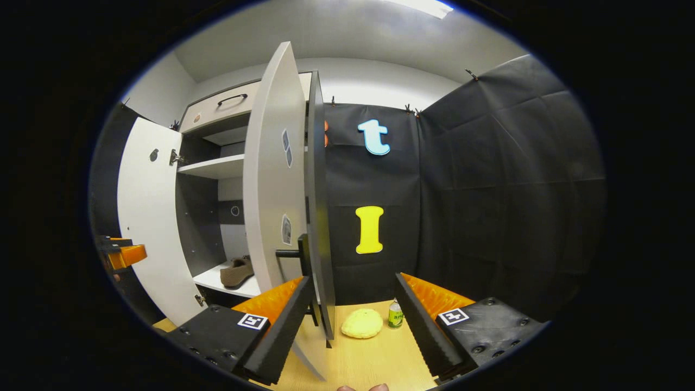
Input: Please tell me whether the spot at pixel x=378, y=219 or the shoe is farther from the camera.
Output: The spot at pixel x=378, y=219 is the farther one.
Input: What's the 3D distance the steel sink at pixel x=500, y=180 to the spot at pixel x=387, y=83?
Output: I can't find the steel sink in this picture.
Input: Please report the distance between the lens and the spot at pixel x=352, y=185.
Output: Depth: 1.014 m.
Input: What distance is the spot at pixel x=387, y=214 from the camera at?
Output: 1.038 m from the camera.
